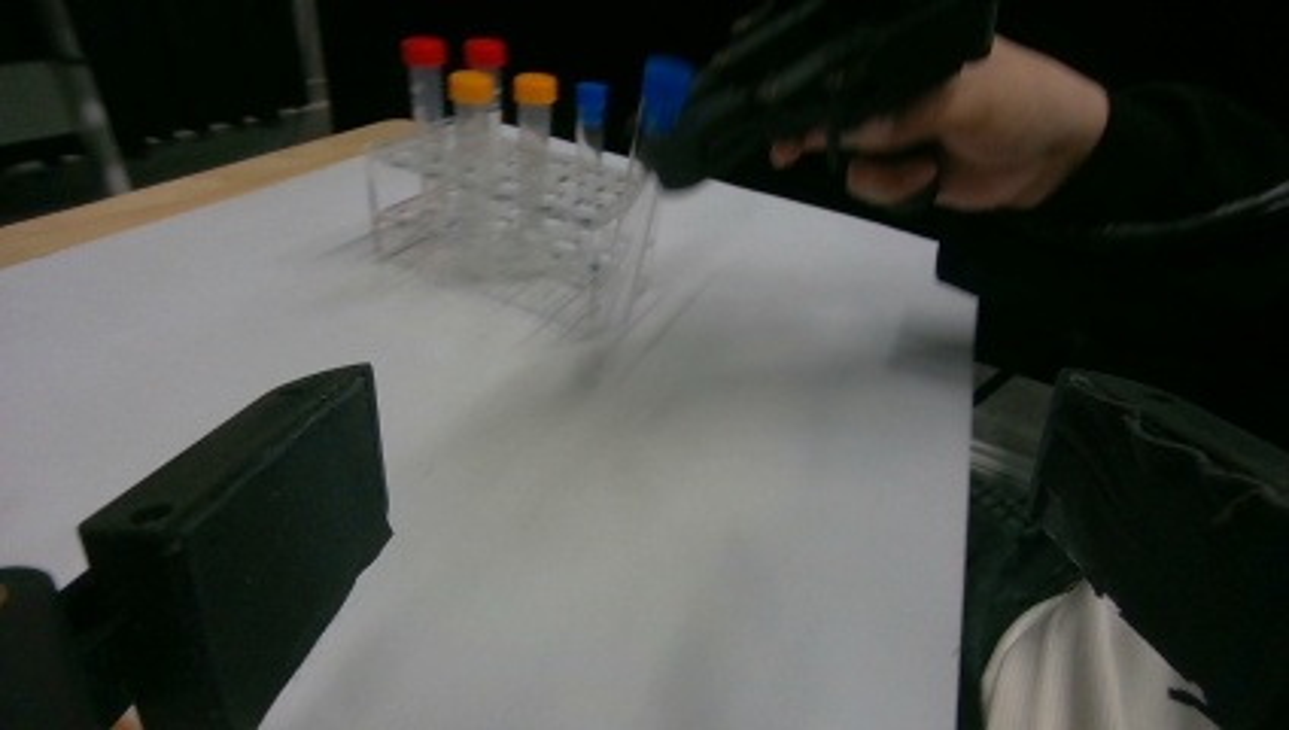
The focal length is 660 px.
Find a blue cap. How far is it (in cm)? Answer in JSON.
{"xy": [670, 71], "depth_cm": 22.3}
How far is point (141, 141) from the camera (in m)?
2.013
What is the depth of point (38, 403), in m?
0.280
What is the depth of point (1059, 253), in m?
0.338
